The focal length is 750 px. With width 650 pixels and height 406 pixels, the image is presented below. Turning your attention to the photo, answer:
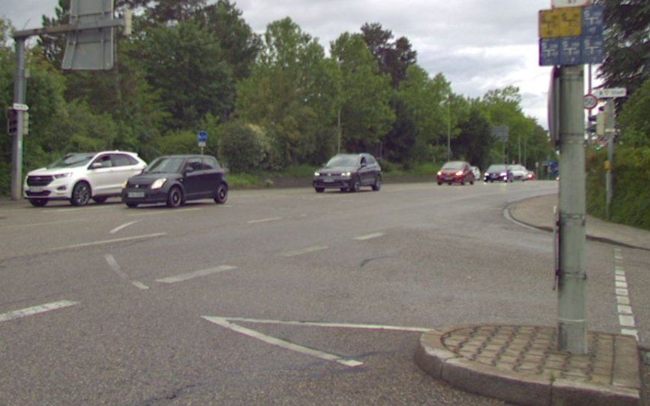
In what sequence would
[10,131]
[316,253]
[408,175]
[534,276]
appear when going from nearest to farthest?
1. [534,276]
2. [316,253]
3. [10,131]
4. [408,175]

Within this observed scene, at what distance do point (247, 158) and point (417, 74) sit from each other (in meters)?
36.9

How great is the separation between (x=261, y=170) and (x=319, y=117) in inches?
428

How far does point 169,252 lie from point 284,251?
5.67 ft

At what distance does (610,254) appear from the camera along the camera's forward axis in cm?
1292

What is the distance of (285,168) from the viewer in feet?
159

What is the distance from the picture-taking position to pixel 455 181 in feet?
159

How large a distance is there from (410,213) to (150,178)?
7.24 metres

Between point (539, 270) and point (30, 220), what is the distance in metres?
10.3

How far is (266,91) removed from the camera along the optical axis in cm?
4854

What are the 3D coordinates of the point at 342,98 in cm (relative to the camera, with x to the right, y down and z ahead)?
(111, -706, 5220)

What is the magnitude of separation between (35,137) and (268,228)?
76.8ft

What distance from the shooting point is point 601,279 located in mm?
9899

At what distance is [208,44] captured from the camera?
7039 centimetres

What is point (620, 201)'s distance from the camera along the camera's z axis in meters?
19.1

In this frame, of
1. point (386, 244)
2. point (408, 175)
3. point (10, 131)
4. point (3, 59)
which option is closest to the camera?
point (386, 244)

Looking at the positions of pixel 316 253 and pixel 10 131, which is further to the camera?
pixel 10 131

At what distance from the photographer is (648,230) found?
55.3ft

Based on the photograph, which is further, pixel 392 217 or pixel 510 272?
pixel 392 217

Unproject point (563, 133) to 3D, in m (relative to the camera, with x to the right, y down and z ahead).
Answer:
(1.64, -0.48, 5.44)

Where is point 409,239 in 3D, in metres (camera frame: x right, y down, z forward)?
(1.48, 0.62, 13.84)

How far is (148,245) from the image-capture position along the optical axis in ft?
38.4

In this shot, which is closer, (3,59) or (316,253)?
(316,253)
